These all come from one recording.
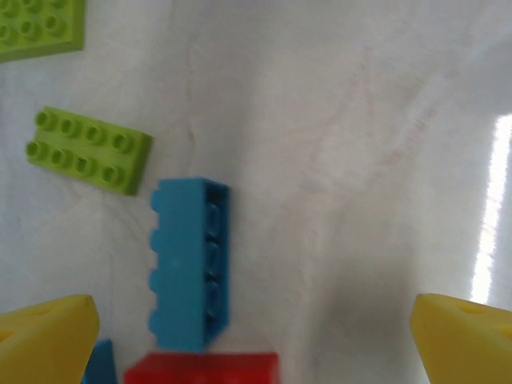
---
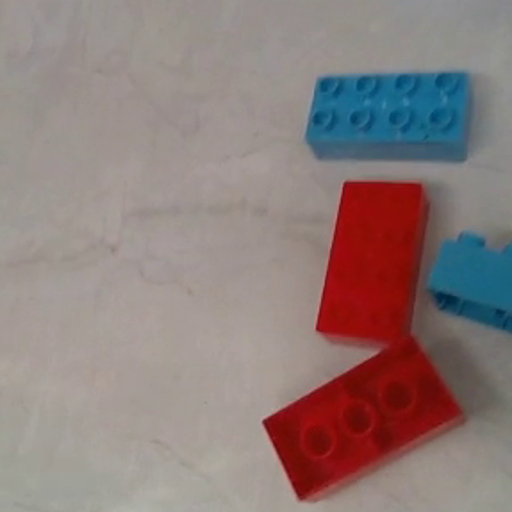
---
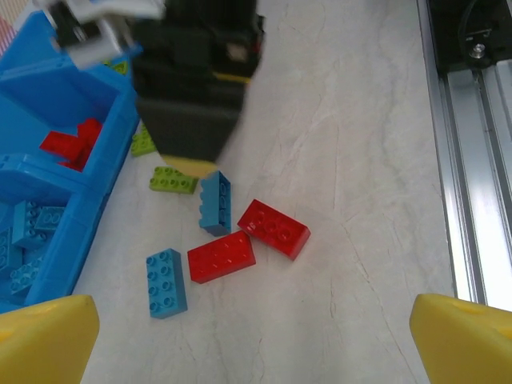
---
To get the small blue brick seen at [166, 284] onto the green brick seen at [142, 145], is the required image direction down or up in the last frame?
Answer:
up
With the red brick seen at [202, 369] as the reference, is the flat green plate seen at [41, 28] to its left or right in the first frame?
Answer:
left
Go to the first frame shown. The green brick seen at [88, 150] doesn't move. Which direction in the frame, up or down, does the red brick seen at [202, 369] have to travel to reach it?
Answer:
up
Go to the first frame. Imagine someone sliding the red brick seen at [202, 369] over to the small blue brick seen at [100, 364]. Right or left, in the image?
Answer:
left
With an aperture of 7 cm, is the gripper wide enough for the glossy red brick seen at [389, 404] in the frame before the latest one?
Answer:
yes
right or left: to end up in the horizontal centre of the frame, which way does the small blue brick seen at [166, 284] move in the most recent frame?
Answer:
right
